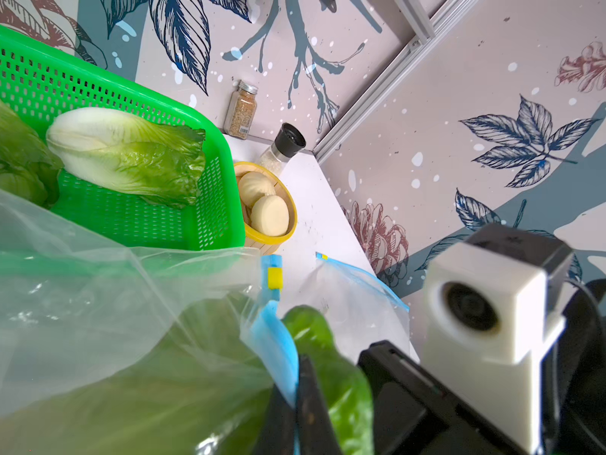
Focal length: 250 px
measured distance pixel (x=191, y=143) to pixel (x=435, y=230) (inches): 24.5
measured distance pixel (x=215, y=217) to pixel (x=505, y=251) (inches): 13.9
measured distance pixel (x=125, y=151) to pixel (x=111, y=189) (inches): 2.0
